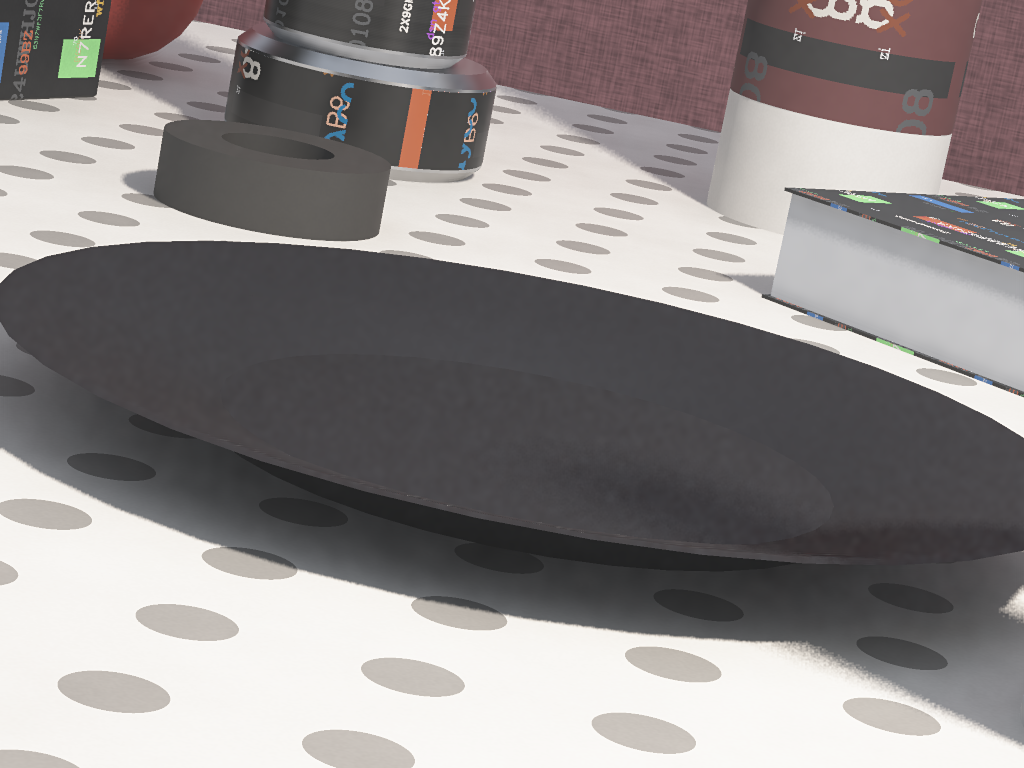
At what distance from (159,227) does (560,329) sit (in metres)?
0.14

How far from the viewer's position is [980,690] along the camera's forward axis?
0.49 metres

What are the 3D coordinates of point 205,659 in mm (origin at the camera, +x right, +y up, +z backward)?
(-47, -42, -436)

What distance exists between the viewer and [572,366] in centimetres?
65.5

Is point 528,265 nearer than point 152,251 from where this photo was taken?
No

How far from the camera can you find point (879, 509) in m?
0.57

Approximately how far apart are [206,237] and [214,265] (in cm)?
10.7

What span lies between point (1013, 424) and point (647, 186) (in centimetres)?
29.0

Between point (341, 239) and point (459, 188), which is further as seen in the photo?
point (459, 188)

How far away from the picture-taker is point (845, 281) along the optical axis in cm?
79.8

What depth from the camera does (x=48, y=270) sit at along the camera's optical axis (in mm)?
599

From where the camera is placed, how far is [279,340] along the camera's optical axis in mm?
626

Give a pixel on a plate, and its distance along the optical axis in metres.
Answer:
(526,407), 0.617 metres

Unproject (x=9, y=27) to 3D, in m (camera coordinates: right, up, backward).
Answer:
(-0.157, 0.112, -0.894)

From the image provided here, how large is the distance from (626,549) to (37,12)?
0.45 metres

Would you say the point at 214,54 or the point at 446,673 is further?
the point at 214,54

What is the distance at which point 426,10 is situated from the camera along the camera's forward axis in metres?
0.89

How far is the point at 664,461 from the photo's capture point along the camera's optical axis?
0.59m
